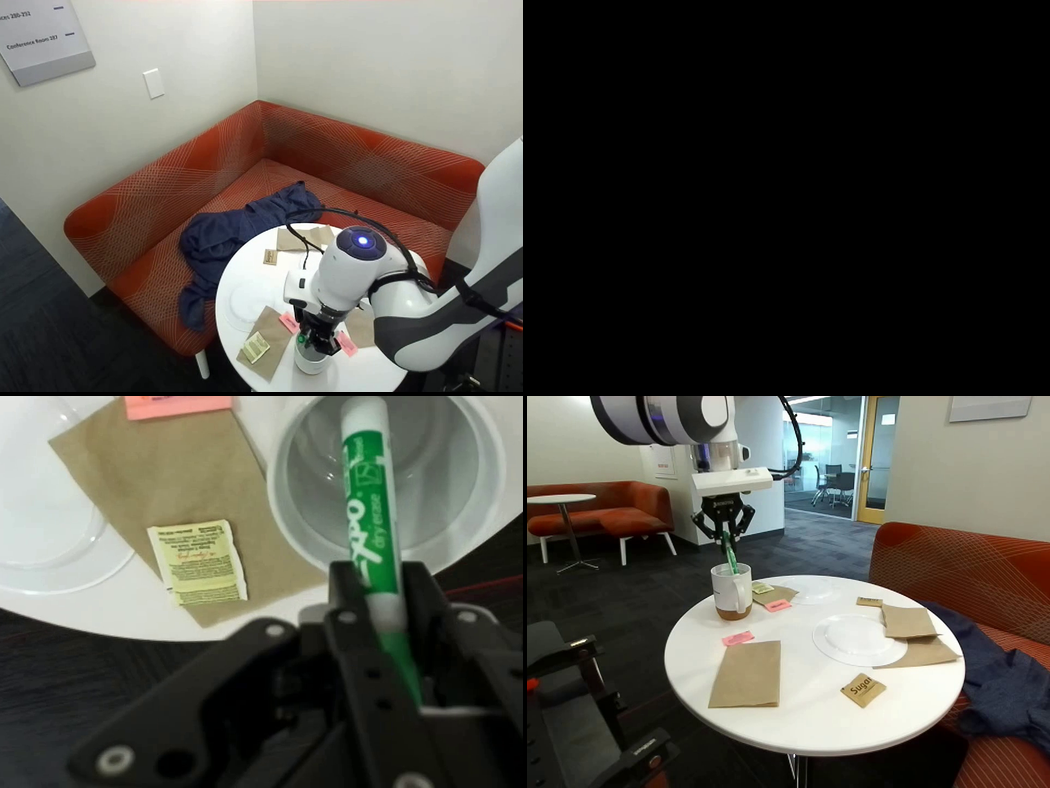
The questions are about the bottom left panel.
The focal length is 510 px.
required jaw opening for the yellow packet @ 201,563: 5.6 centimetres.
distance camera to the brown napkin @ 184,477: 31.2 centimetres.
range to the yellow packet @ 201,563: 34.1 centimetres.
